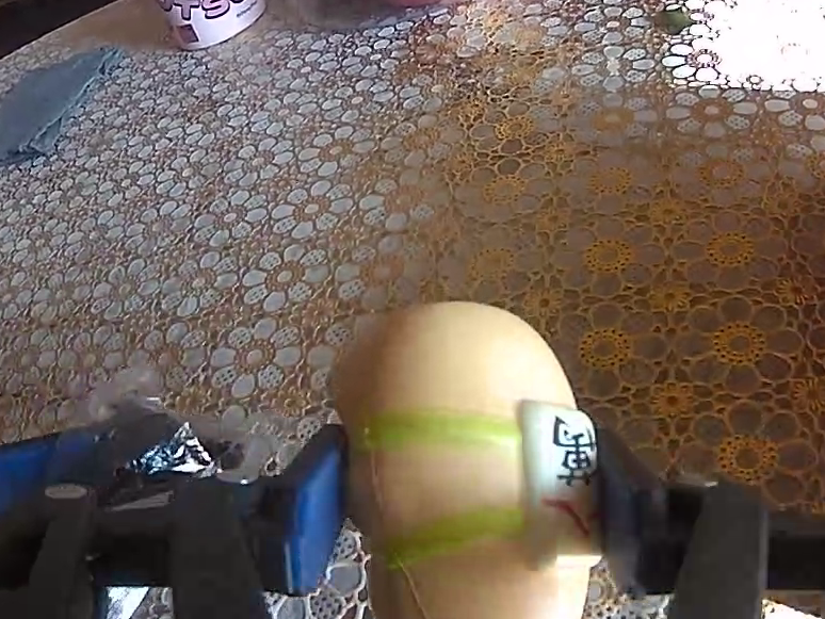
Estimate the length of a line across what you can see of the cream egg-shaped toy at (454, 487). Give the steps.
Actual size ≈ 3.8 cm
Edges: (348, 502), (597, 469)
Size in the image = √((597 − 348)² + (502 − 469)²) = 251 px
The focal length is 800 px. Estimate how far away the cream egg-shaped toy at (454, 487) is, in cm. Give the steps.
Distance from the camera = focal length × actual size ÷ size in the image = 800 × 3.8 ÷ 251 = 12.1 cm
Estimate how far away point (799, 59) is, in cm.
37.9
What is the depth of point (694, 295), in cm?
29.2
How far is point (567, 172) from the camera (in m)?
0.359
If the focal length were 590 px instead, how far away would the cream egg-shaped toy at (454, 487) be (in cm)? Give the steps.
Distance from the camera = focal length × actual size ÷ size in the image = 590 × 3.8 ÷ 251 = 8.9 cm
